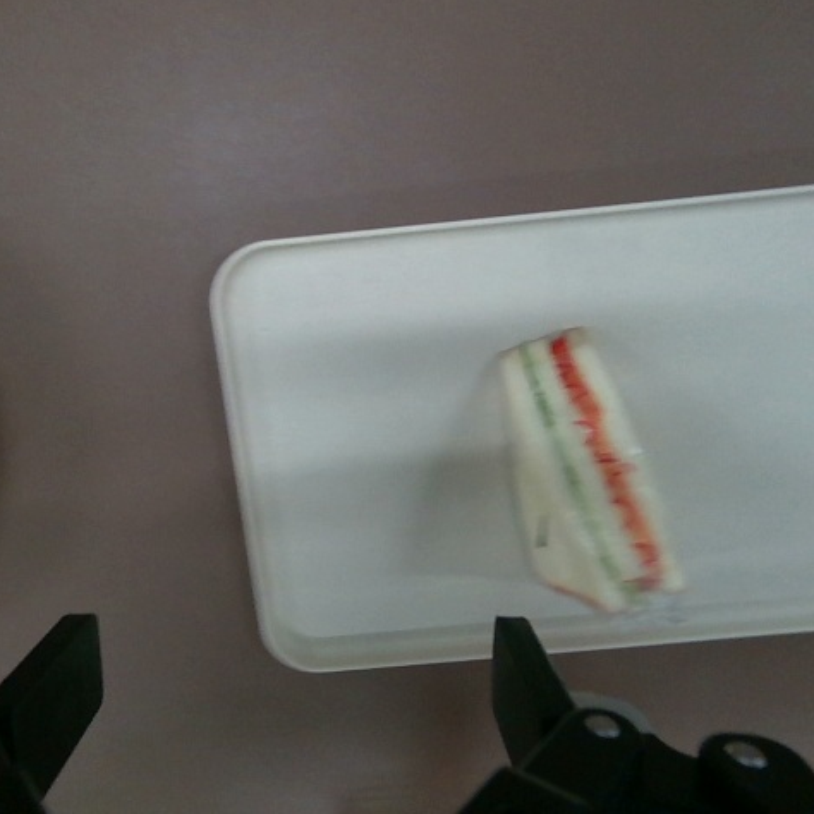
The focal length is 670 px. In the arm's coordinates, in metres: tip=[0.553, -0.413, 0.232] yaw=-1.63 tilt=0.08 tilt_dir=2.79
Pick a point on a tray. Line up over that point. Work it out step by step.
Tray: at (364, 437)
Spot straight below the gripper: (336, 408)
Error right in the image ≈ 0.016 m
Error up in the image ≈ -0.018 m
Image right, in the arm's axes = (cos(yaw), sin(yaw)) = (cos(-1.63), sin(-1.63)) = (-0.059, -0.998)
Image up, in the arm's axes = (-sin(yaw), cos(yaw)) = (0.998, -0.059)
Move = error right × image right + error up × image up = 0.016 × (-0.059, -0.998) + (-0.018) × (0.998, -0.059) = (-0.019, -0.015) m
Target = tip + move = (0.553, -0.413) + (-0.019, -0.015) = (0.534, -0.428) m
Length of the move = √((-0.019)² + (-0.015)²) = 0.024 m
Lined up to begin with (within 0.02 m)? 0.024 ≥ 0.02, so no
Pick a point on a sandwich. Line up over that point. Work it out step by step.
Sandwich: at (586, 471)
Spot straight below the gripper: (336, 408)
Error right in the image ≈ 0.123 m
Error up in the image ≈ -0.018 m
Image right, in the arm's axes = (cos(yaw), sin(yaw)) = (cos(-1.63), sin(-1.63)) = (-0.059, -0.998)
Image up, in the arm's axes = (-sin(yaw), cos(yaw)) = (0.998, -0.059)
Move = error right × image right + error up × image up = 0.123 × (-0.059, -0.998) + (-0.018) × (0.998, -0.059) = (-0.025, -0.122) m
Target = tip + move = (0.553, -0.413) + (-0.025, -0.122) = (0.528, -0.535) m
Length of the move = √((-0.025)² + (-0.122)²) = 0.125 m
Lined up to begin with (within 0.02 m)? 0.125 ≥ 0.02, so no
